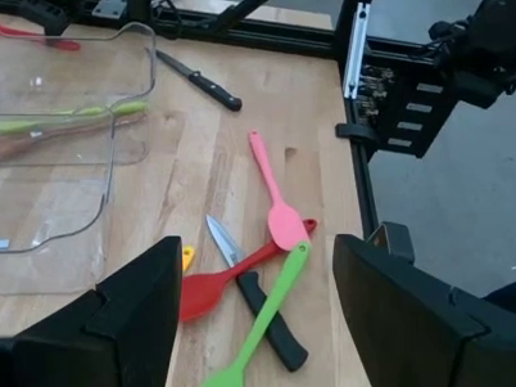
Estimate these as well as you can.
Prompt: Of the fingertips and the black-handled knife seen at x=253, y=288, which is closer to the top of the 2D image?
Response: The fingertips

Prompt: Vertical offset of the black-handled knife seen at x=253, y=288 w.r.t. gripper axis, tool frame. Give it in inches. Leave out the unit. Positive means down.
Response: 7.1

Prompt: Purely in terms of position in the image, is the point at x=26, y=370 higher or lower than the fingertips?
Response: Lower

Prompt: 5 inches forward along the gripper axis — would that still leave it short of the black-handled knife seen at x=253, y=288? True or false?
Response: True

